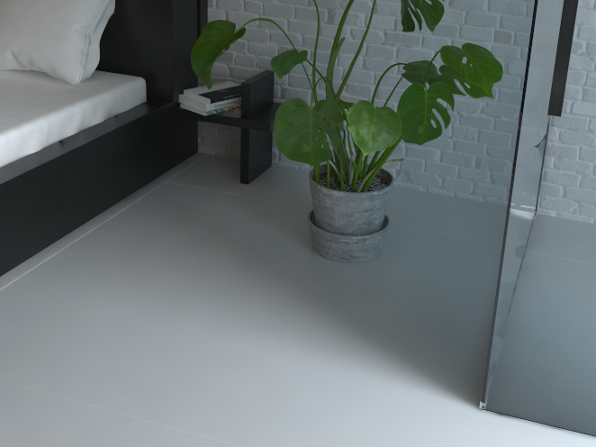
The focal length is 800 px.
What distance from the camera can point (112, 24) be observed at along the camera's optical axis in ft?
11.1

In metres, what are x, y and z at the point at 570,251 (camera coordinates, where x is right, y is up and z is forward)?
(0.64, -0.07, 1.86)

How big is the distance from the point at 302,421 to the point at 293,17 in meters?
1.89

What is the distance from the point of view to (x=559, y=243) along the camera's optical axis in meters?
1.86

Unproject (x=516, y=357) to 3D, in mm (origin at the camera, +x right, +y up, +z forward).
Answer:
(551, -337, 2018)

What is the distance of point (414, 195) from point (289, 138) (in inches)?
43.9

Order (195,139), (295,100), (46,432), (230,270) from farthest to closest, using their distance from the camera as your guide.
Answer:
(195,139)
(230,270)
(295,100)
(46,432)

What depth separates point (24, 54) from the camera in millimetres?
3188

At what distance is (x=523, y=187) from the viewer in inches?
72.3

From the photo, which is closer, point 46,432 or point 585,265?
point 585,265

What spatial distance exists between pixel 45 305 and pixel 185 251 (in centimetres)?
52

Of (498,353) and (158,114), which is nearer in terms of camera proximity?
(498,353)

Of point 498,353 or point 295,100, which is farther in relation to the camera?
point 295,100

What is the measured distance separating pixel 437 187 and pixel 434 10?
1.16 m

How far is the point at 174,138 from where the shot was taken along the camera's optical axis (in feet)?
11.4

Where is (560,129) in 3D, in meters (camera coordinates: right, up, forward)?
(0.59, 0.21, 1.75)

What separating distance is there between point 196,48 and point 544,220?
4.24 feet

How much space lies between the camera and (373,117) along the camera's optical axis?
2.17m

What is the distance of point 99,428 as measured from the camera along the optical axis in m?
2.04

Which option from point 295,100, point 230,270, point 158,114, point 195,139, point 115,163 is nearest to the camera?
point 295,100

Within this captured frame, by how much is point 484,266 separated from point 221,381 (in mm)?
1112

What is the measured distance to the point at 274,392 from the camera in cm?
218

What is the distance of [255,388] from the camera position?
7.18 ft
